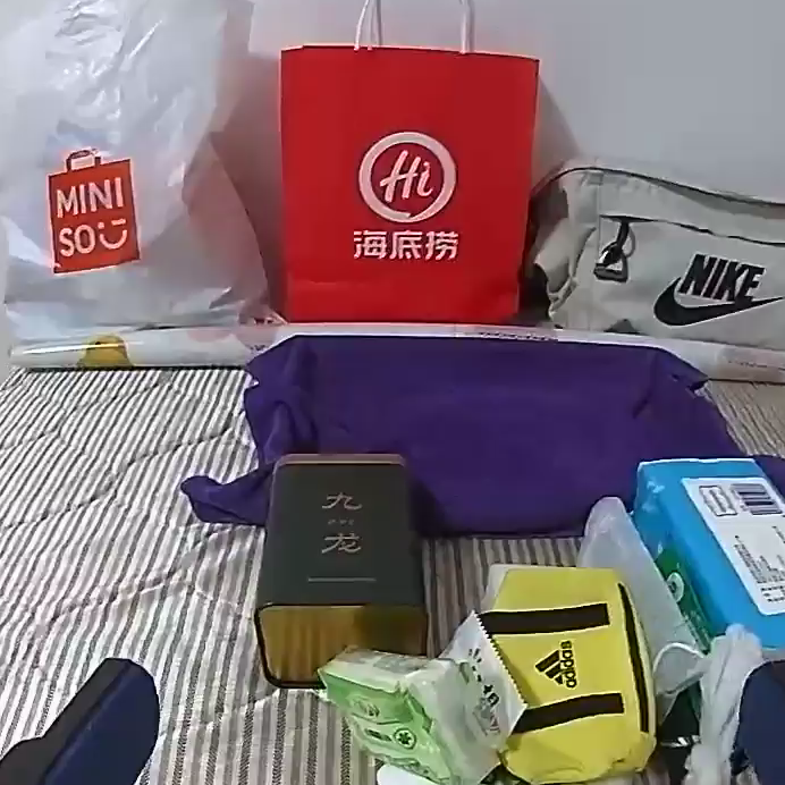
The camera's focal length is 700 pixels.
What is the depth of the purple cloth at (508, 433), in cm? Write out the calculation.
True size ~ 36.4 cm
Opposite edges: (246, 425), (738, 441)
Size in pixels = sqrt((738 - 246)**2 + (441 - 425)**2) = 492 px
Distance from the camera = focal length * true size / size in pixels = 700 * 36.4 / 492 = 51.8 cm
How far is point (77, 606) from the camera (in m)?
0.362
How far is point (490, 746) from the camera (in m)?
0.266
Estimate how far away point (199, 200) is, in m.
0.534
